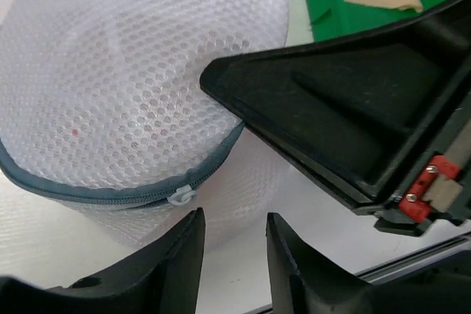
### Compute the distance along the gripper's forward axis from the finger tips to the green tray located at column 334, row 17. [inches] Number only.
10.9

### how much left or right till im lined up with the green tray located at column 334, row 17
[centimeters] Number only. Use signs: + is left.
-9.3

